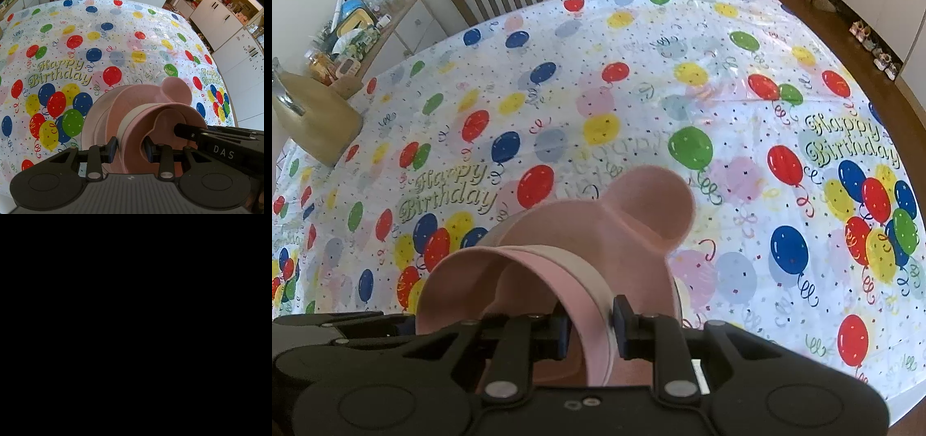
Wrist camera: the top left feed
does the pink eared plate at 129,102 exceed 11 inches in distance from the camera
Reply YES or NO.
NO
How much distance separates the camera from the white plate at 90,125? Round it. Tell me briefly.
8 inches or so.
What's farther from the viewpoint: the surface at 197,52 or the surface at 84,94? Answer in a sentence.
I think the surface at 197,52.
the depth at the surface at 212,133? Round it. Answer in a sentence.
The depth is 4 inches.
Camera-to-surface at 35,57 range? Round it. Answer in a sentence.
It's roughly 9 inches from the lens.
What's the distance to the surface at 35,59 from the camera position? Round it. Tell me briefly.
Looks like 9 inches.
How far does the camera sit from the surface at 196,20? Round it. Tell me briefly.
Roughly 68 inches from the viewpoint.
